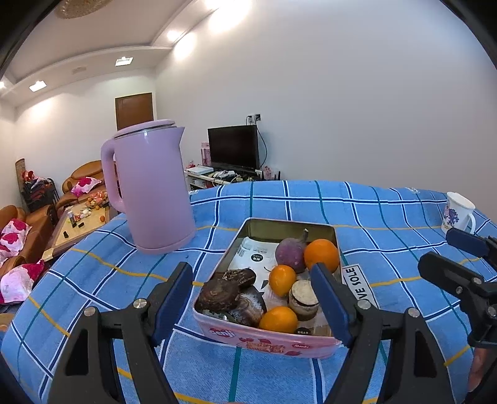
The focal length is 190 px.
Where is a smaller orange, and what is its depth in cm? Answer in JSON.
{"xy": [282, 280], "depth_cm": 21.6}
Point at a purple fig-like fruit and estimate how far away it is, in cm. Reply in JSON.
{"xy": [290, 253], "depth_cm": 24.3}
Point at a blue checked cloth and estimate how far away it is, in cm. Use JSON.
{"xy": [388, 218], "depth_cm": 37.0}
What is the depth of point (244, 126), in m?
1.734
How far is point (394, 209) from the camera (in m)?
0.373
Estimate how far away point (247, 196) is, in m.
0.424
